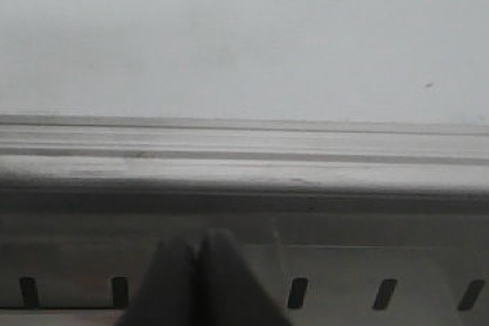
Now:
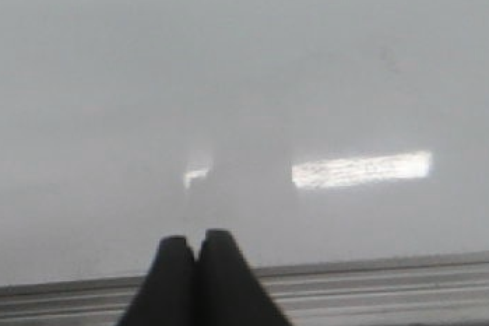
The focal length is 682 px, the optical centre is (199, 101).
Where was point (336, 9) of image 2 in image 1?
out of view
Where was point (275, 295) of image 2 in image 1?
[172, 144]
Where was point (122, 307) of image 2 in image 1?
[21, 143]
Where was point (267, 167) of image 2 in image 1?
[177, 29]
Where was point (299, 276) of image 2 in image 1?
[195, 129]
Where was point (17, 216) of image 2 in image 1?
out of view
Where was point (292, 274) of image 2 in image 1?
[188, 128]
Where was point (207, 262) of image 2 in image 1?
on the gripper
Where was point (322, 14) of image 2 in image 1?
out of view
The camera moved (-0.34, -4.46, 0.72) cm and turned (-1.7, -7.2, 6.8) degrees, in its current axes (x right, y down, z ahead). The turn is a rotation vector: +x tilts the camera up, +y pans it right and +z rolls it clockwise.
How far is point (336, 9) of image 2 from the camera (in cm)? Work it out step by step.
In image 1: out of view, so can't triangulate
Depth ≈ 18.3 cm
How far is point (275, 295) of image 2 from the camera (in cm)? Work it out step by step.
In image 1: (172, 144)
Lens distortion: small
Corrected for the turn = (172, 144) rotated by (1.7, 7.2, -6.8) degrees = (262, 122)
Disparity in y = 122 - 295 = -173 px
Pixels from centre = 122 - 101 = 21 px
Depth = (focal length × move down - pixels from centre × move ahead) / disparity = (682 × (-4.46) - 21 × 0.72) / (-173) = (-3041.72 - 15.12) / (-173) = -3056.84 / (-173) = 17.7 cm
